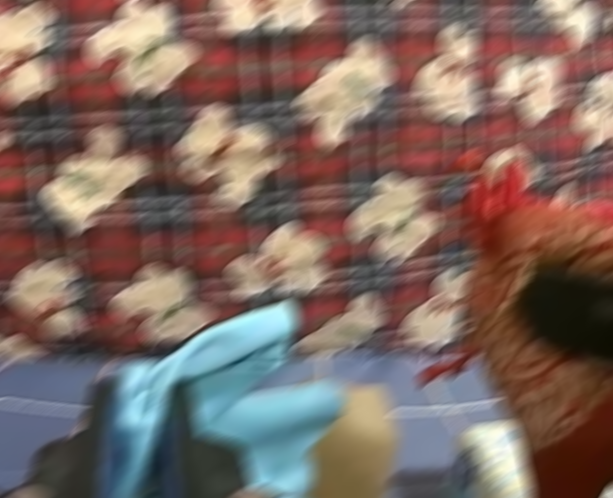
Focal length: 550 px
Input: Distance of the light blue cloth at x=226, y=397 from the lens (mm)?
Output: ~128 mm.
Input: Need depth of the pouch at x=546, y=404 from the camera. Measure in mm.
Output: ~128 mm.
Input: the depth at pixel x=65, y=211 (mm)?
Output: ~379 mm.
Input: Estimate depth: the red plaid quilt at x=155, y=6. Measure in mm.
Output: ~360 mm.
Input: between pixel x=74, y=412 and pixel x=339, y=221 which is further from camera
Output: Pixel x=339, y=221.
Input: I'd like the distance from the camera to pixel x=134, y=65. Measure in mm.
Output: ~362 mm.
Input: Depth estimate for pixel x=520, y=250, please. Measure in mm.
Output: ~141 mm.
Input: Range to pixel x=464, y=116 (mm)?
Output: ~436 mm.
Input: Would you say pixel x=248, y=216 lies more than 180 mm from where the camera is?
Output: Yes.
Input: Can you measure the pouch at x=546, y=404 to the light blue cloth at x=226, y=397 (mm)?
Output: ~83 mm.
